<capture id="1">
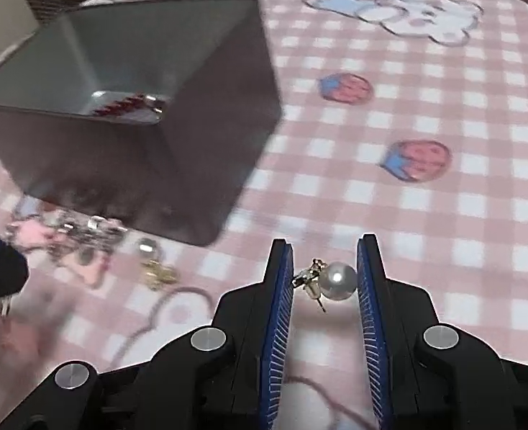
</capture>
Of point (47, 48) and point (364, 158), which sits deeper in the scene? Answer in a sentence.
It's point (47, 48).
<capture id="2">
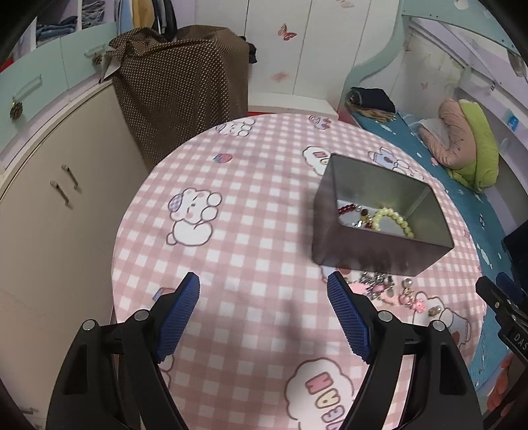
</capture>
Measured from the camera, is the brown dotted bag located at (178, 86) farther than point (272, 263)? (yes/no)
yes
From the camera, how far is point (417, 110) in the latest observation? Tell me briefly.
Close to 124.9cm.
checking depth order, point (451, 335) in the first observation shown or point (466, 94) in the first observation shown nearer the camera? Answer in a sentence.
Point (451, 335) in the first observation shown is the nearer one.
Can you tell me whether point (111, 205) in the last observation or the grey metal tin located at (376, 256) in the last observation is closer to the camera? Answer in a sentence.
The grey metal tin located at (376, 256) in the last observation is closer to the camera.
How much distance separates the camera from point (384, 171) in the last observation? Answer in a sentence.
Its depth is about 19.8cm.
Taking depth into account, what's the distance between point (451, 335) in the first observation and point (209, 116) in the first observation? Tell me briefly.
Somewhere around 12.1cm.
